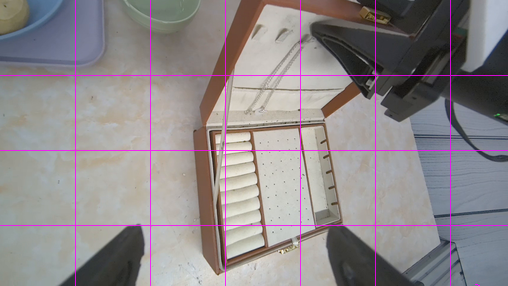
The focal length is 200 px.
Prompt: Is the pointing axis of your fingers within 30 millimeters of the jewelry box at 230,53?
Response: no

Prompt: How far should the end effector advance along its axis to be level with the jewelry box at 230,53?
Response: 114 millimeters

